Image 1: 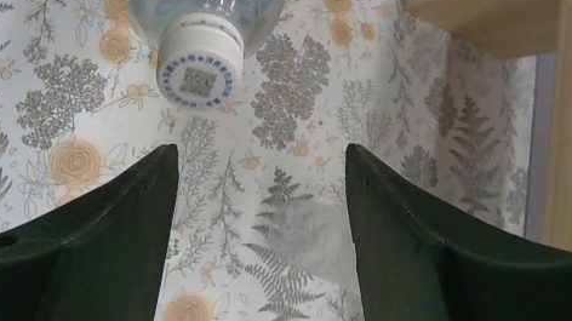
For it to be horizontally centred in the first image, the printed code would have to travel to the right.
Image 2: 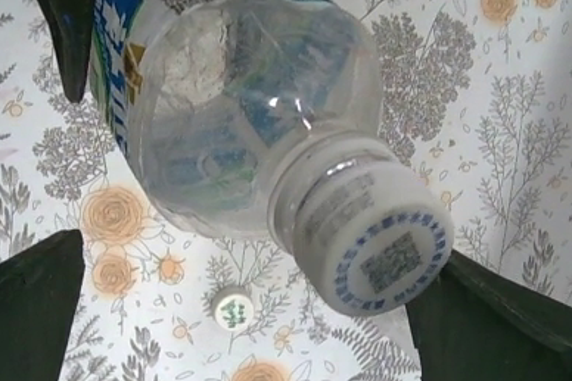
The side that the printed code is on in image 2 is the right.
